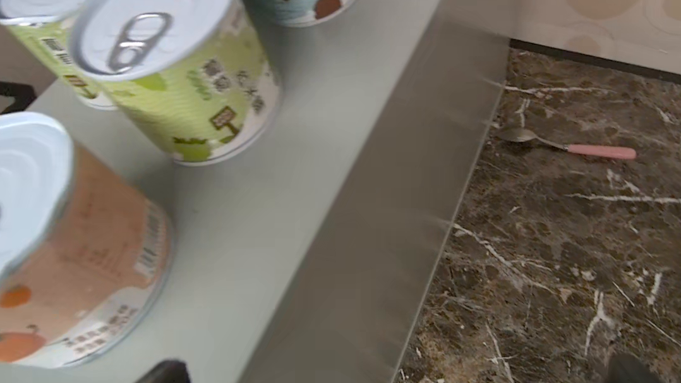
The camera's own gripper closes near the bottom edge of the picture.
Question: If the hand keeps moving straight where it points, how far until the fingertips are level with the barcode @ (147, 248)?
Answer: about 7.7 cm

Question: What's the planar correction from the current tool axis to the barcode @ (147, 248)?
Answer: left by 10.1 cm and down by 2.9 cm

